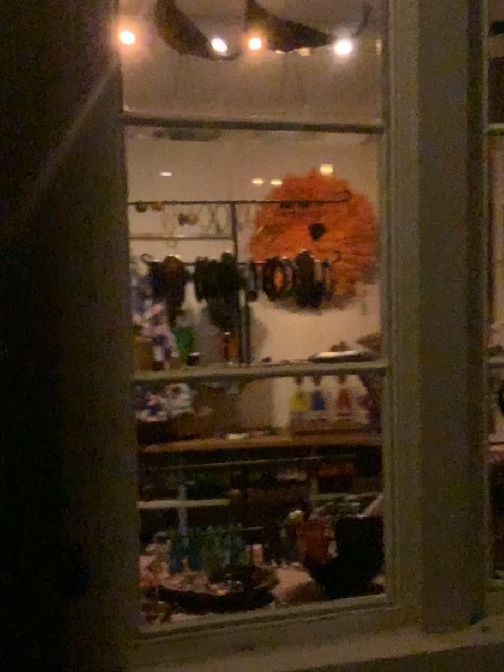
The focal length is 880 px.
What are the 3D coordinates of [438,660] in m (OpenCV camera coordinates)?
(0.36, 0.62, 1.66)

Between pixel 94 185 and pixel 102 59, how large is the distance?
8.8 inches

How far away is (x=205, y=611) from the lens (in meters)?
1.71

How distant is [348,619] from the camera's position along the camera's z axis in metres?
1.71

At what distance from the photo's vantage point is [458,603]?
1734 mm

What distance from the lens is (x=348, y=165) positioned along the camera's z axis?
469 cm

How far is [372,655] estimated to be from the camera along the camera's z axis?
1.64m

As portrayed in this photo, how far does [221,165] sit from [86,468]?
11.0 feet

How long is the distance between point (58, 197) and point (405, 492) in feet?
2.87

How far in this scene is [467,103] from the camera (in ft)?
5.65

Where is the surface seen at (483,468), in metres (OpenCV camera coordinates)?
(0.48, 0.27, 1.80)

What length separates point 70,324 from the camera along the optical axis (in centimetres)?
150

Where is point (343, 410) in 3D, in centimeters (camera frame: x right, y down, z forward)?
(48, 39, 457)

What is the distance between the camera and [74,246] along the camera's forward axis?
59.1 inches

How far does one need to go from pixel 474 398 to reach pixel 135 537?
722mm

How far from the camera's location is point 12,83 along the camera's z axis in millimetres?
1416
